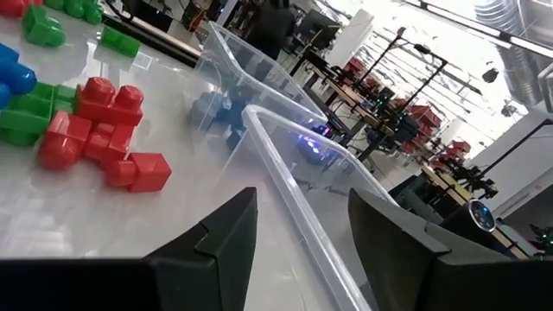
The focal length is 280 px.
### What is the length of the red block at pixel x=62, y=145 at its widest or tallest, whichever is longer? In cm, please. Tell me briefly.
At full length, the red block at pixel x=62, y=145 measures close to 6.0cm.

### I'd like to know the distance between the blue block at pixel x=18, y=77 and the red block at pixel x=62, y=145. In cm, please. Tell me briefly.
Straight-line distance, the blue block at pixel x=18, y=77 to the red block at pixel x=62, y=145: 6.6cm.

### Estimate depth: the red block at pixel x=62, y=145. In cm, please. Tell me briefly.
Seen from the camera, the red block at pixel x=62, y=145 lies at a depth of 25.7cm.

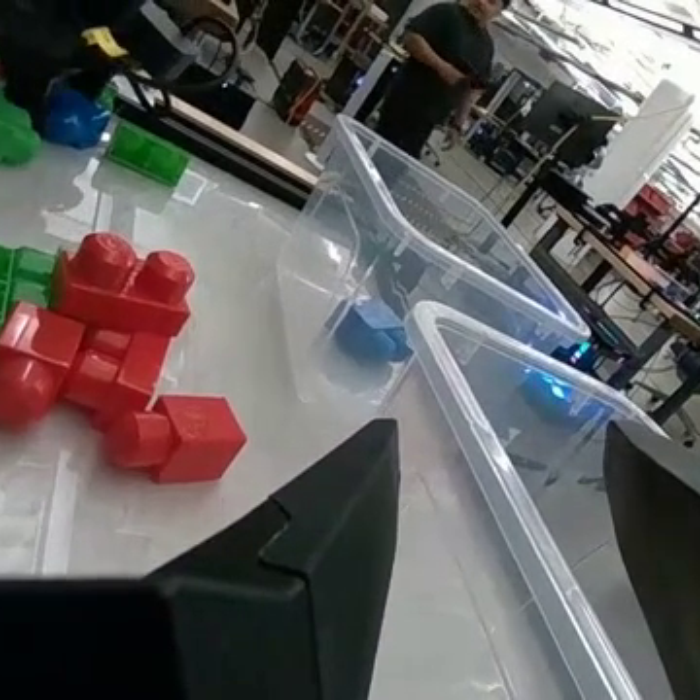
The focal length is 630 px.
### I'd like to know the distance between the green block at pixel x=139, y=148 and the red block at pixel x=121, y=292. In cm, please. Tell me briefly.
Straight-line distance, the green block at pixel x=139, y=148 to the red block at pixel x=121, y=292: 29.9cm.

### Estimate depth: the red block at pixel x=121, y=292. In cm, please. Tell me briefly.
Seen from the camera, the red block at pixel x=121, y=292 lies at a depth of 32.6cm.

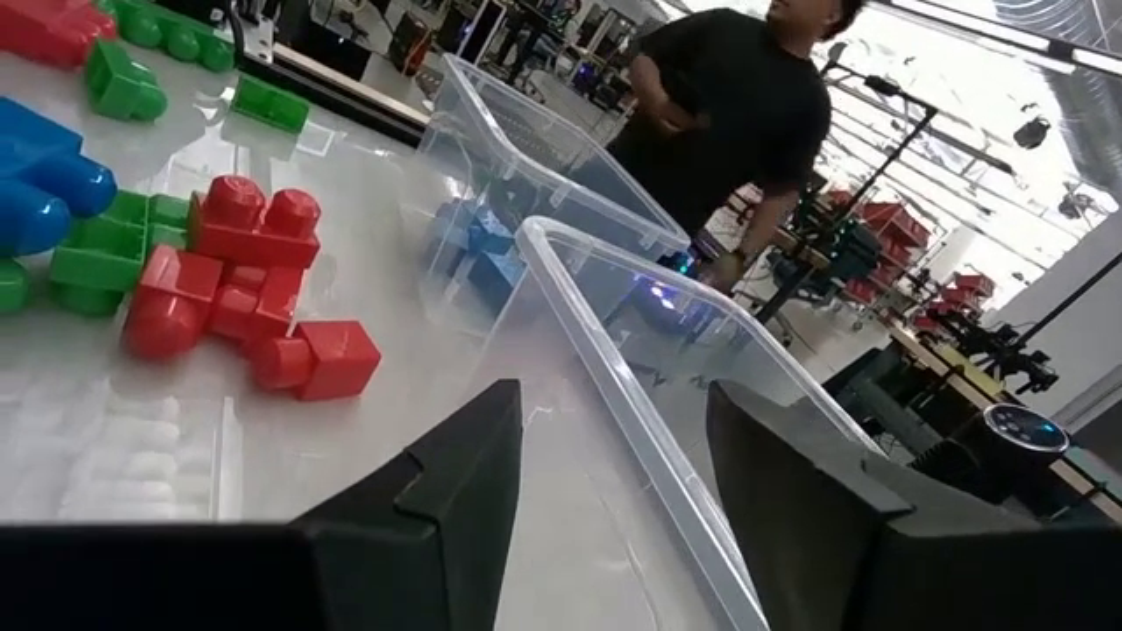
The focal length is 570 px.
### I'd like to know the distance between the green block at pixel x=267, y=104 and the red block at pixel x=318, y=365. In cm, please. Tell me briefly.
Straight-line distance, the green block at pixel x=267, y=104 to the red block at pixel x=318, y=365: 37.6cm.

### Estimate depth: the blue block at pixel x=56, y=184. In cm, please. Tell me briefly.
Seen from the camera, the blue block at pixel x=56, y=184 lies at a depth of 24.3cm.

